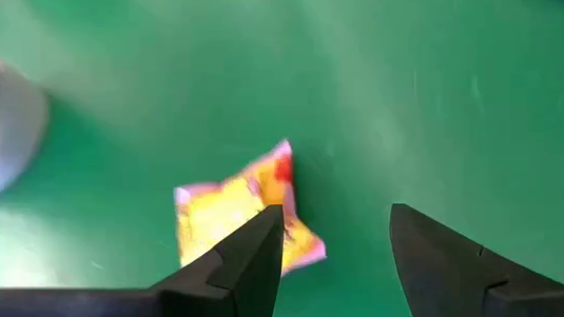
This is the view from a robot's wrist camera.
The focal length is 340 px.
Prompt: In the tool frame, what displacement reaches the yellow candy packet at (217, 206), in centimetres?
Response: left 5.9 centimetres; down 2.9 centimetres; forward 6.5 centimetres

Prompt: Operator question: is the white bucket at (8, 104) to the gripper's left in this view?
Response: yes

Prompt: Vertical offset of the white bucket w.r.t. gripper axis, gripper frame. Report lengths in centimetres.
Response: up 0.9 centimetres

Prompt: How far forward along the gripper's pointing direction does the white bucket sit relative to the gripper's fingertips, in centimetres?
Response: around 15.4 centimetres

